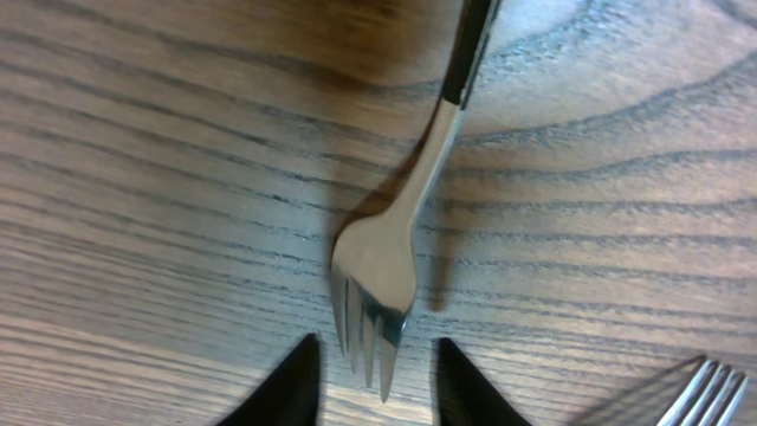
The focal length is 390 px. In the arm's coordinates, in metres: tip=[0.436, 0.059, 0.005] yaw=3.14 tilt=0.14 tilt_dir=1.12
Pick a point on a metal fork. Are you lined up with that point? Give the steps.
Metal fork: at (707, 398)
Spot straight below the gripper: (378, 317)
Offset right in the picture ≈ 0.102 m
Offset up in the picture ≈ -0.031 m
Picture right, in the arm's axes = (cos(yaw), sin(yaw)) = (cos(3.14), sin(3.14)) = (-1.000, 0.002)
Picture up, in the arm's axes = (-sin(yaw), cos(yaw)) = (-0.002, -1.000)
Move = offset right × picture right + offset up × picture up = 0.102 × (-1.000, 0.002) + (-0.031) × (-0.002, -1.000) = (-0.102, 0.031) m
New position = tip + move = (0.436, 0.059) + (-0.102, 0.031) = (0.334, 0.090) m
Length of the move = √((-0.102)² + 0.031²) = 0.107 m
Lined up (within 0.02 m)? 0.107 ≥ 0.02, so no
